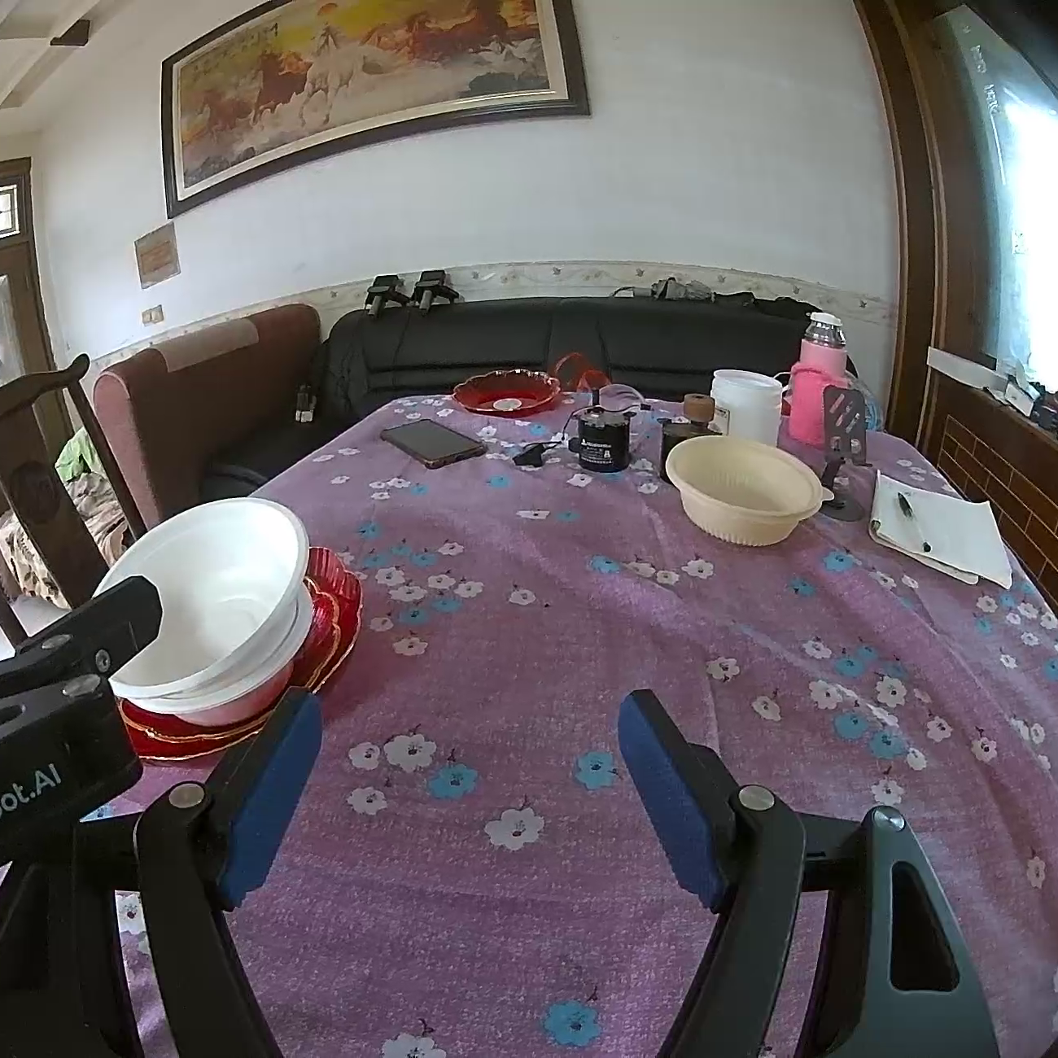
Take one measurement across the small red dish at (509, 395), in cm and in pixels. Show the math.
Physical size ~ 16.5 cm
Edges: (452, 393), (560, 393)
Size in the image = 560 - 452 = 108 px
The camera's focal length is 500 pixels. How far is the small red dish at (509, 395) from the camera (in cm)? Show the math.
Depth = focal length * physical size / size in the image = 500 * 16.5 / 108 = 76.4 cm
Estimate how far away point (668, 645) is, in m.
0.30
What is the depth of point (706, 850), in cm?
6.3
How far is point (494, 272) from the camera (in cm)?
159.1
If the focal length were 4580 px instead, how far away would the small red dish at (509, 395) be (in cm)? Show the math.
Depth = focal length * physical size / size in the image = 4580 * 16.5 / 108 = 699.7 cm
